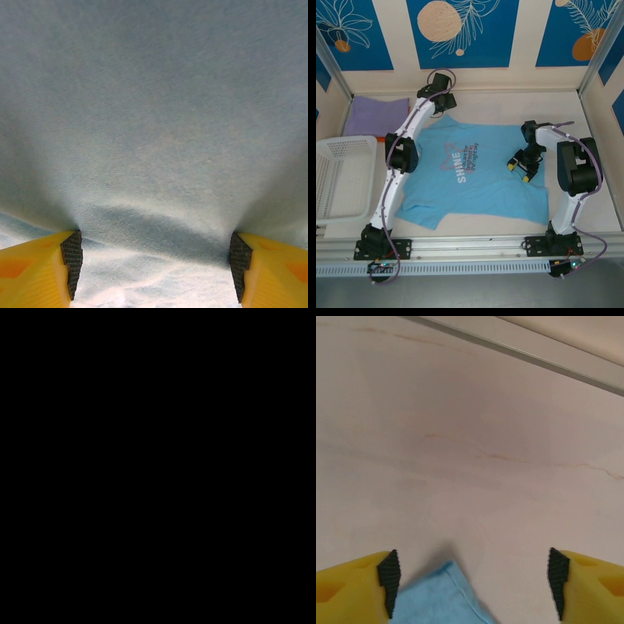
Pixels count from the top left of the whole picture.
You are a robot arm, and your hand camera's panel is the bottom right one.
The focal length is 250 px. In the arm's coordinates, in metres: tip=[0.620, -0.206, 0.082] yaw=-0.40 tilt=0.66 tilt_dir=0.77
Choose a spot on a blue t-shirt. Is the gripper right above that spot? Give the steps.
Blue t-shirt: pixel (436, 598)
Going straight down, the gripper lands at: (445, 544)
Offset right in the picture ≈ -0.005 m
Offset up in the picture ≈ -0.028 m
Picture right, in the arm's axes = (cos(yaw), sin(yaw)) = (cos(-0.40), sin(-0.40)) = (0.921, -0.389)
Picture up, in the arm's axes = (-sin(yaw), cos(yaw)) = (0.389, 0.921)
Move = offset right * picture right + offset up * picture up = -0.005 * (0.921, -0.389) + (-0.028) * (0.389, 0.921) = (-0.015, -0.024) m
Goal = tip + move = (0.620, -0.206) + (-0.015, -0.024) = (0.605, -0.230) m
Length of the move = sqrt((-0.015)^2 + (-0.024)^2) = 0.028 m
Lined up (within 0.02 m)? 0.028 >= 0.02, so no
